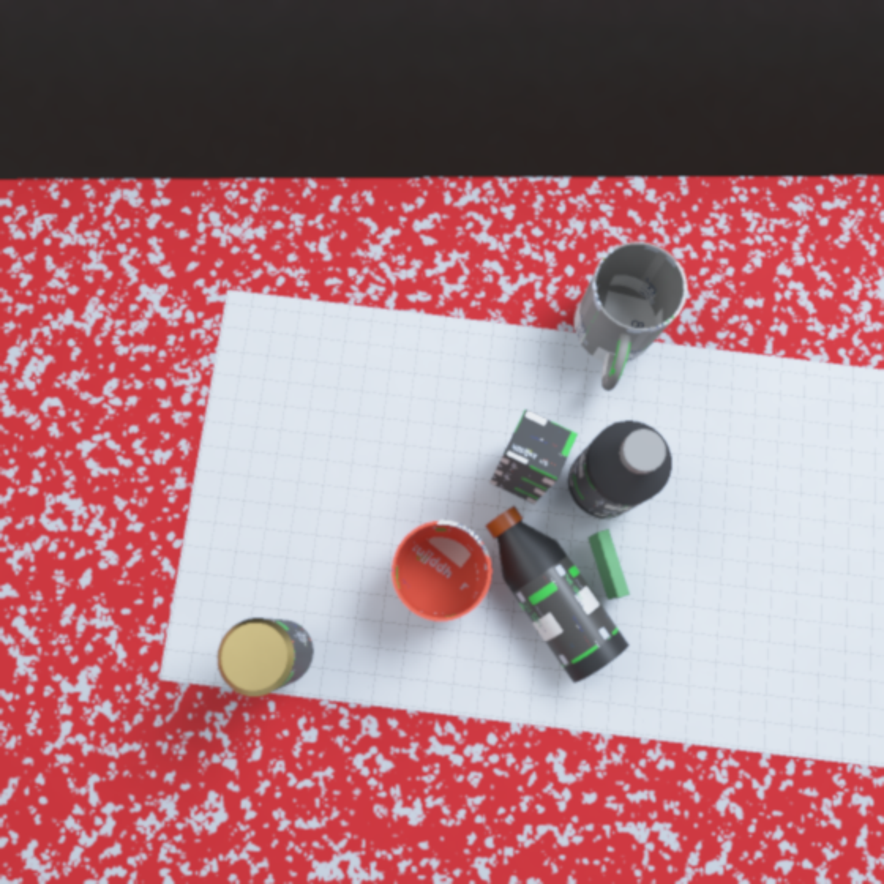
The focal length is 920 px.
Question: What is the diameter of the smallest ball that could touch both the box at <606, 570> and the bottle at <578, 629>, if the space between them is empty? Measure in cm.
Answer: 1.1 centimeters

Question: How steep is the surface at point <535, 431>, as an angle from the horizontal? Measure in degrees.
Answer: 0 degrees

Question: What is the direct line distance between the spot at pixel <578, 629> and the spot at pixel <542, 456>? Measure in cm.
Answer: 15.0 centimeters

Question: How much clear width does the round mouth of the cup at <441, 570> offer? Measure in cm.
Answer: 7.1 centimeters

